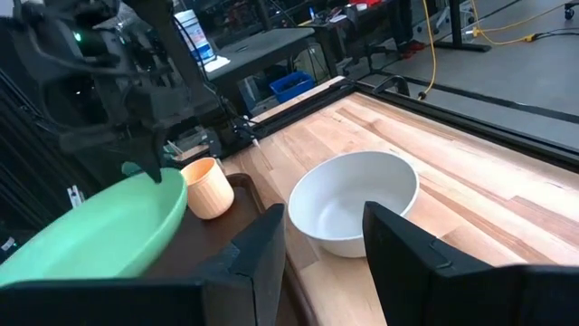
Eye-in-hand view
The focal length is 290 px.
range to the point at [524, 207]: 33.9 cm
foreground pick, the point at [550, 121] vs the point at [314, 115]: the point at [314, 115]
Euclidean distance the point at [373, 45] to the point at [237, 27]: 169.0 cm
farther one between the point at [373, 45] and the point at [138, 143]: the point at [373, 45]
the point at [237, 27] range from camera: 352.8 cm
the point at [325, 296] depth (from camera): 33.9 cm
